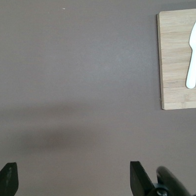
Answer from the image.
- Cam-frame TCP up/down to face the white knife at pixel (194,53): up
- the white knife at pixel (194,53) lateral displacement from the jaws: right: 0.274 meters
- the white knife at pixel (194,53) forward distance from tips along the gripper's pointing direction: 0.306 meters
